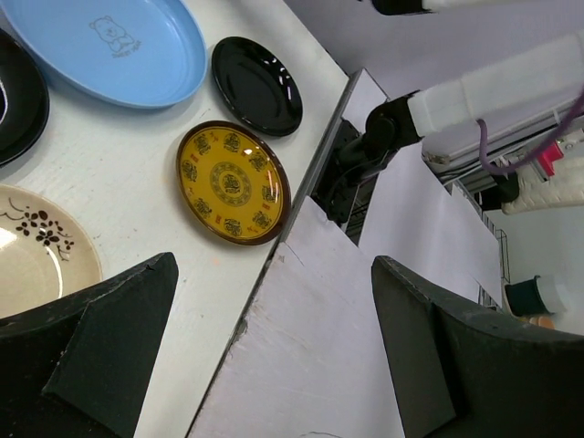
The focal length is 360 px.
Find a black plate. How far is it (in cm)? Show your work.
Position in the image: (258, 88)
Opposite edges: (225, 39), (288, 134)
Span in pixels = √((288 - 225)² + (134 - 39)²) = 114 px
Real span ≈ 14.9 cm
Depth = focal length × real span / span in pixels = 360 × 14.9 / 114 = 47.1 cm
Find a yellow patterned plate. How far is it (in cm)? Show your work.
Position in the image: (232, 177)
Opposite edges: (191, 129), (276, 236)
Span in pixels = √((276 - 191)² + (236 - 129)²) = 137 px
Real span ≈ 15.1 cm
Depth = focal length × real span / span in pixels = 360 × 15.1 / 137 = 39.7 cm
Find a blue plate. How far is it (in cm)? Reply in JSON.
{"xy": [134, 54], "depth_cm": 38.4}
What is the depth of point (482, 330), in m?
0.070
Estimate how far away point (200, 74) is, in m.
0.411
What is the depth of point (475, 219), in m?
0.916
